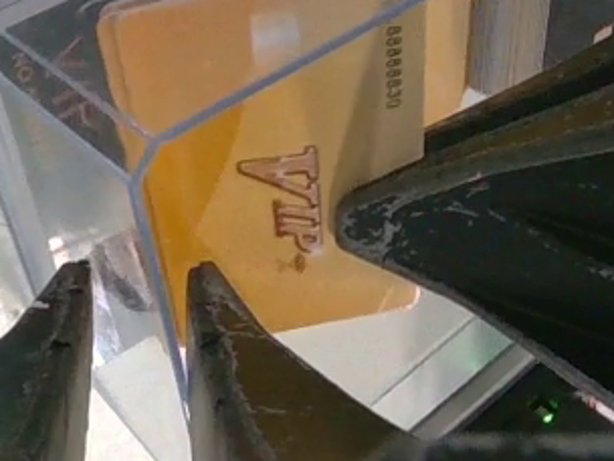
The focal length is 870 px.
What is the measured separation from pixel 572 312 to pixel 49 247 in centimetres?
10.1

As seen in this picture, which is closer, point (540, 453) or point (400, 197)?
point (540, 453)

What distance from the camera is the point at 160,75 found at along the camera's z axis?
148mm

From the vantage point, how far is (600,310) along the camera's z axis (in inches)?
6.27

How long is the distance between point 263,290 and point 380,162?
0.121 feet

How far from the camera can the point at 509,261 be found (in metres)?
0.17

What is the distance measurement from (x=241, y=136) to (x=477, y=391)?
27.9 cm

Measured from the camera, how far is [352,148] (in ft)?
0.57

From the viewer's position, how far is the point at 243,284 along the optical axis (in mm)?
186

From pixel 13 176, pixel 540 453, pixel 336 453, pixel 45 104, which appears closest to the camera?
pixel 540 453

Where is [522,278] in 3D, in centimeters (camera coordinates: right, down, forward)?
(3.7, 0.8, 16.5)

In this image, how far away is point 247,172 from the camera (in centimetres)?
16.9

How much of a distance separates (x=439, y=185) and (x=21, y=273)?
0.298ft

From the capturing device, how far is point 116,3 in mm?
144

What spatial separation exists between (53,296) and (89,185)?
1.52 inches

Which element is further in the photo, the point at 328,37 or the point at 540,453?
the point at 328,37

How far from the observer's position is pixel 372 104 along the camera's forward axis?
0.17 m

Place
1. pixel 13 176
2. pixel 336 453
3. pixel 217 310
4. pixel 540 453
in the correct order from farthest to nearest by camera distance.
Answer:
pixel 13 176 > pixel 217 310 > pixel 336 453 > pixel 540 453

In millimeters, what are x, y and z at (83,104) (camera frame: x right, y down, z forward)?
(-38, -21, 143)

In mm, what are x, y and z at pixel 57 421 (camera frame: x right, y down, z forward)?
(-25, 19, 84)

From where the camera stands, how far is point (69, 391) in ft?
0.32

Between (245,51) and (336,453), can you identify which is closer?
(336,453)
